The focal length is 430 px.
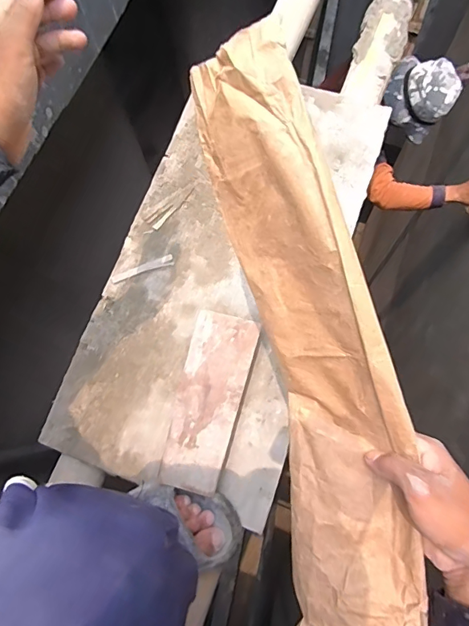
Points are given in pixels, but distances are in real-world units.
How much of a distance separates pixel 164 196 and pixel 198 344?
0.876 feet

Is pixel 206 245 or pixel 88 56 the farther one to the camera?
pixel 88 56

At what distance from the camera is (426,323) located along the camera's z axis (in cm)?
172.2

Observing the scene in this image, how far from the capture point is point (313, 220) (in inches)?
11.63

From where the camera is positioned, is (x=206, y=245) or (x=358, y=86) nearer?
(x=206, y=245)

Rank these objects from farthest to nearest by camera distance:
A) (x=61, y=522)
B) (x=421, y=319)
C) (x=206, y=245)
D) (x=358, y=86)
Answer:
(x=421, y=319), (x=358, y=86), (x=206, y=245), (x=61, y=522)

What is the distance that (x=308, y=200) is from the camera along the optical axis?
291 mm

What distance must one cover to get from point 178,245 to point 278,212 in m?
0.38

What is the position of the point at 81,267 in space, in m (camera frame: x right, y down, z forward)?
(-0.357, -0.106, 1.014)

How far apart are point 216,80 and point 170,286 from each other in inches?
15.23

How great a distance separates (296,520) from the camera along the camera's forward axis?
37.7 centimetres

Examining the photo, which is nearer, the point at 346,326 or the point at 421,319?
the point at 346,326

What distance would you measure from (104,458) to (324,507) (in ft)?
1.15

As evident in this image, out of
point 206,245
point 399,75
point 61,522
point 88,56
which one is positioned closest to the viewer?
point 61,522

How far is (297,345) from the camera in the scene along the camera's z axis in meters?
0.37

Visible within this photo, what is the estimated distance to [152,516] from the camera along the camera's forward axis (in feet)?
0.74

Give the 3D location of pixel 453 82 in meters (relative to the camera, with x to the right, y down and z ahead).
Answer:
(0.679, -0.714, 1.296)

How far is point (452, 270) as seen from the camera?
1.61 m

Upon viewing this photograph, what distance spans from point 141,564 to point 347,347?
0.21m

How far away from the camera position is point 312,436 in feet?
1.26

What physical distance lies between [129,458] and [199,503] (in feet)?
0.40

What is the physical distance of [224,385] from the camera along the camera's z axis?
0.56 m

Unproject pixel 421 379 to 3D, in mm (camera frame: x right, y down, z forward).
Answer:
(700, 246, 1579)
